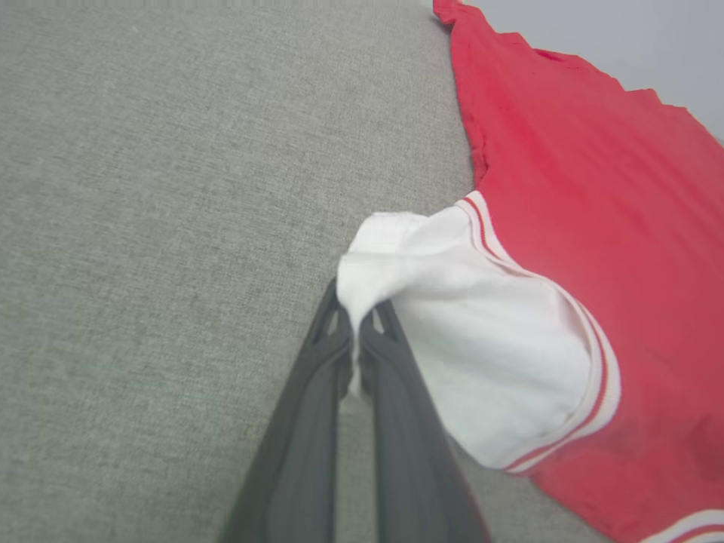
Of point x=56, y=51 and point x=642, y=27, is the latter farther from the camera?
A: Yes
B: No
A
Tell me: point x=323, y=93 or point x=503, y=238, which is nearer the camera?
A: point x=323, y=93
B: point x=503, y=238
B
i need the depth for point x=98, y=98
A: 0.18 m
B: 0.11 m
C: 0.30 m
D: 0.51 m
A
Does point x=29, y=417 appear closer to the camera than point x=148, y=190 in this picture?
A: Yes
B: No
A
Measure point x=29, y=417 to point x=98, y=98, straight line.
A: 0.09 m
B: 0.15 m
B
